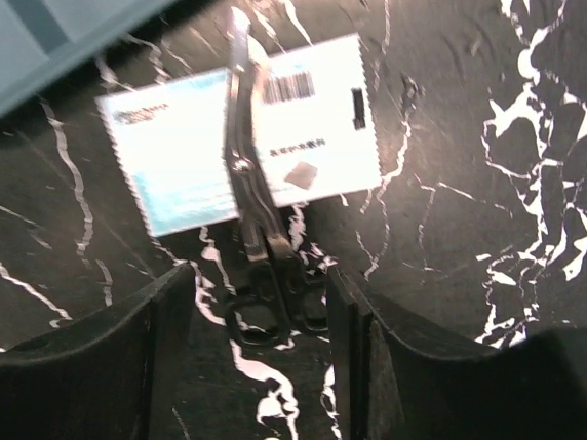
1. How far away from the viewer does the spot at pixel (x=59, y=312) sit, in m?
Roughly 0.189 meters from the viewpoint.
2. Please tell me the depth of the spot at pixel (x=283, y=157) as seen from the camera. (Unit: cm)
About 16.4 centimeters.
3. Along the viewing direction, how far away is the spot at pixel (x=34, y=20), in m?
Somewhere near 0.142 meters.
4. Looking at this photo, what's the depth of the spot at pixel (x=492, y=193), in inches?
I'd estimate 6.9 inches.
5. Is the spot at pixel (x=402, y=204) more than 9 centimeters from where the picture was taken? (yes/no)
yes
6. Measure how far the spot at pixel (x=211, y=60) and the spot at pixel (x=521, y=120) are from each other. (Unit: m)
About 0.125 meters apart.
